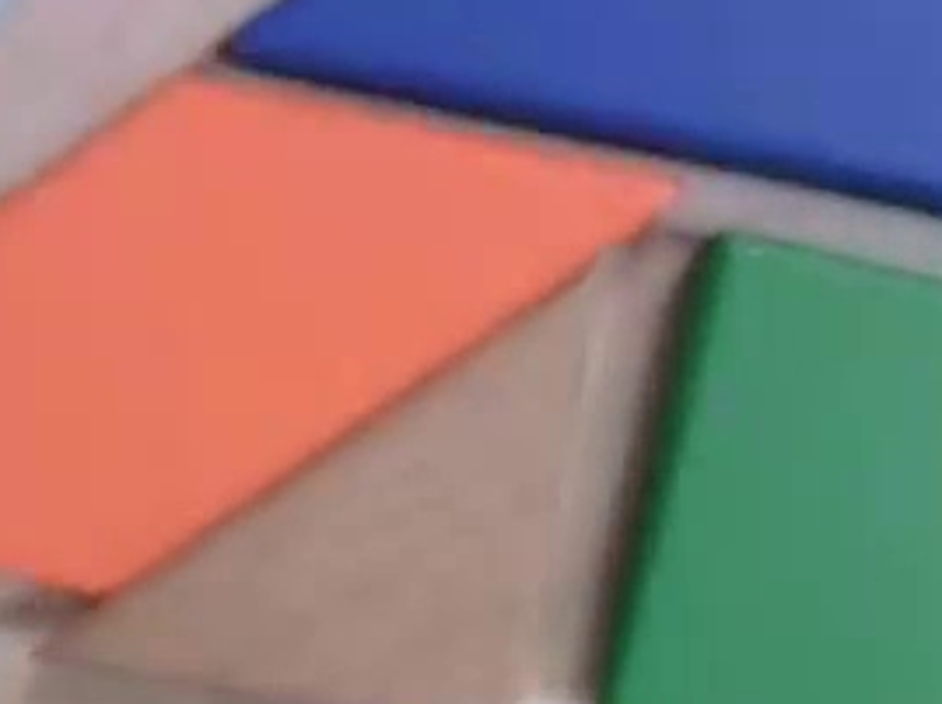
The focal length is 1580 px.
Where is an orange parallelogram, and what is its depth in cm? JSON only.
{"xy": [246, 264], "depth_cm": 10.6}
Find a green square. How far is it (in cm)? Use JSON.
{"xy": [915, 474], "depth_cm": 10.8}
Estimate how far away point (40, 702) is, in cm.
11.9
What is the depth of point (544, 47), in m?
0.102
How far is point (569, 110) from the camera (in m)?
0.103
